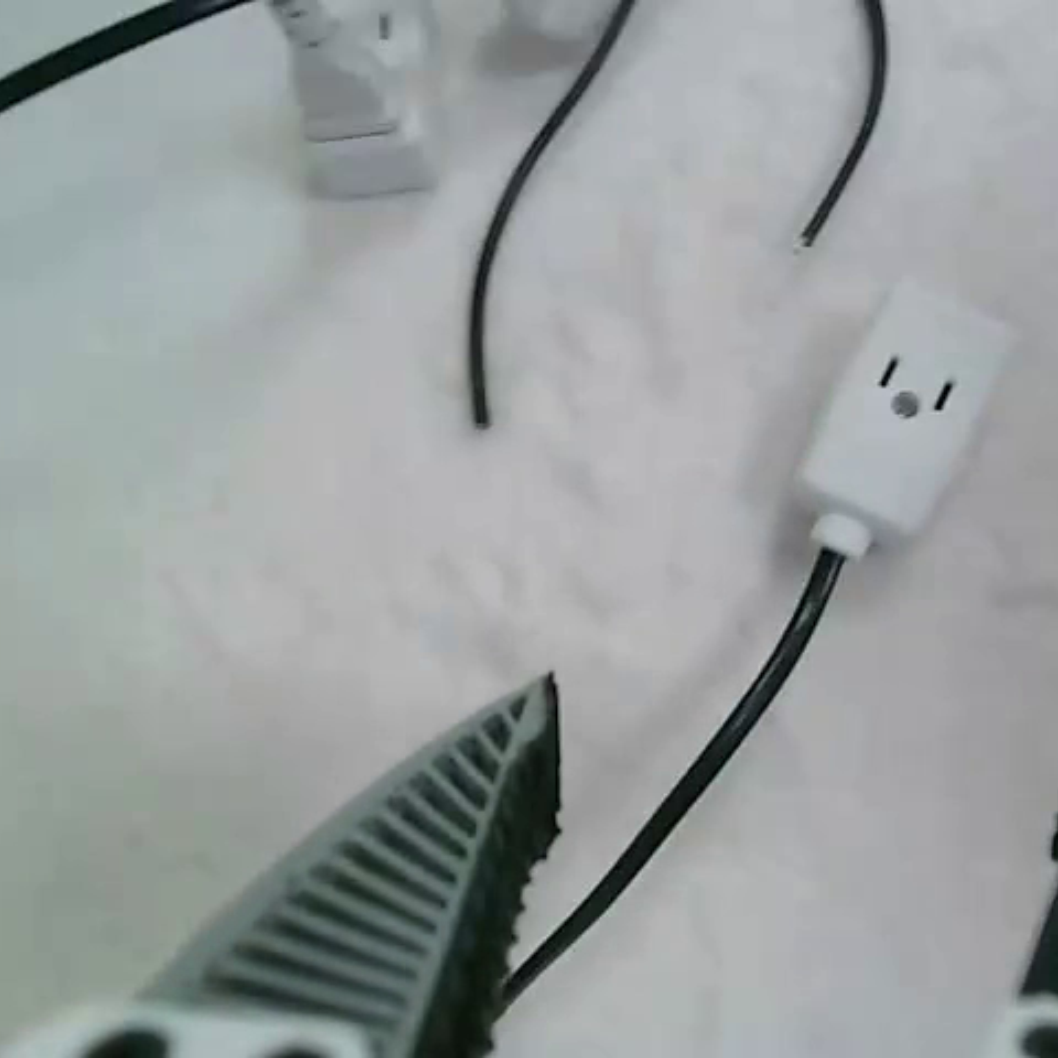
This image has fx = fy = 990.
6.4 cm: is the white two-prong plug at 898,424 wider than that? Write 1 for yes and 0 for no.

0

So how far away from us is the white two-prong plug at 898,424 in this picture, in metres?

Approximately 0.218 m

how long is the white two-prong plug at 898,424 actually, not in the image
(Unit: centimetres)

Approximately 6.2 cm

